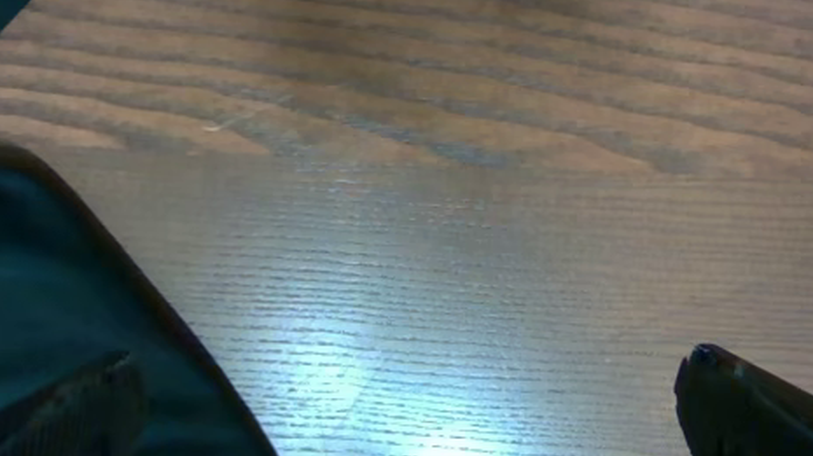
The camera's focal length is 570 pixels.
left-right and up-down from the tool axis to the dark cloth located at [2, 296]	left by 16 centimetres, down by 7 centimetres
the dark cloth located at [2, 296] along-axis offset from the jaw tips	11 centimetres
